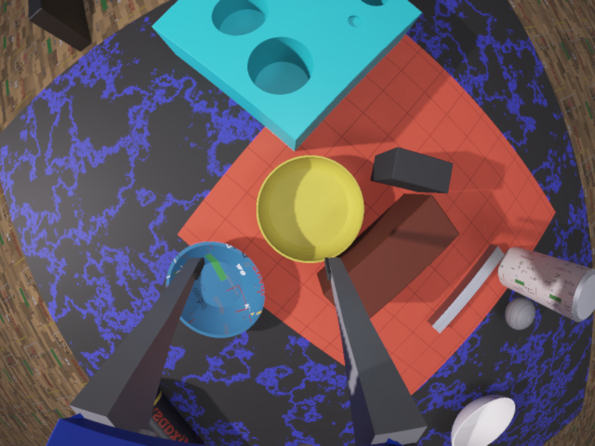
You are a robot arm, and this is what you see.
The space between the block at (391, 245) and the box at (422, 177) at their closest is 5 millimeters.
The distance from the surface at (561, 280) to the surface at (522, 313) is 99 millimeters.
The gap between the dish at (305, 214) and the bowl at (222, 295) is 23 millimeters.
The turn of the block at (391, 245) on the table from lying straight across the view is 42 degrees.
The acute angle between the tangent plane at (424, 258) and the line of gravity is 90 degrees.
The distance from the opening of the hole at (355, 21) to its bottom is 3 millimeters.
